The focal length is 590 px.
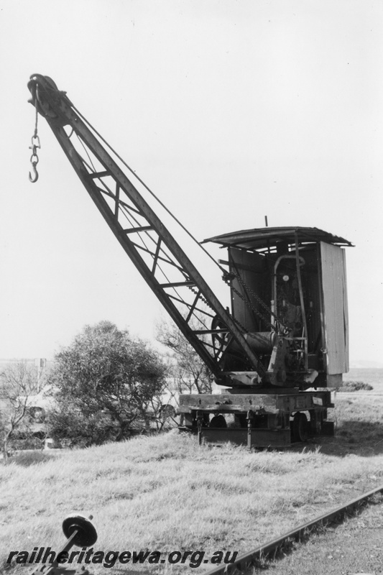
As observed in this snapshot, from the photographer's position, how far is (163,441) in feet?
33.6

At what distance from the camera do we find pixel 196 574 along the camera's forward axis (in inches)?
163

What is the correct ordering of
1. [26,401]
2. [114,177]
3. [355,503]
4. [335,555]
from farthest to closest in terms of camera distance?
[26,401] → [114,177] → [355,503] → [335,555]

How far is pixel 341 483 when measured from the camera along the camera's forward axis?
24.5ft

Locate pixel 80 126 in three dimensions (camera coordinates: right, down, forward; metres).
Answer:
(-1.70, -2.45, 9.00)

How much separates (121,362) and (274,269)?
5.58m

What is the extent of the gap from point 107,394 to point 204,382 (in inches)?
230

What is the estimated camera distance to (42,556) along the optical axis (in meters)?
4.31

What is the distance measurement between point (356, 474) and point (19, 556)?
512cm

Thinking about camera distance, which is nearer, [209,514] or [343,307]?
[209,514]

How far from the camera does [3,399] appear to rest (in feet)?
50.5

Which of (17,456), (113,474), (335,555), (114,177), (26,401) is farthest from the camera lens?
(26,401)

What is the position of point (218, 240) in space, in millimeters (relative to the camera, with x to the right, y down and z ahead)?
(521, -923, 11555)

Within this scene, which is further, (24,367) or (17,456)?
(24,367)

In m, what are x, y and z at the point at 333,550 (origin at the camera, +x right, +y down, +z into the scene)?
(1.17, 2.15, 4.83)

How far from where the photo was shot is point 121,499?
20.7ft

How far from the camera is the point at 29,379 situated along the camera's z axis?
15266mm

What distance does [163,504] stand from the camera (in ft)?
19.4

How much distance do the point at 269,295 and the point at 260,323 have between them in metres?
0.64

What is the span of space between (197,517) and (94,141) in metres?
5.85

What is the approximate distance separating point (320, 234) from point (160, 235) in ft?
11.2

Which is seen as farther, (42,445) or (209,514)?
(42,445)

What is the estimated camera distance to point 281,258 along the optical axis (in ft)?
38.4
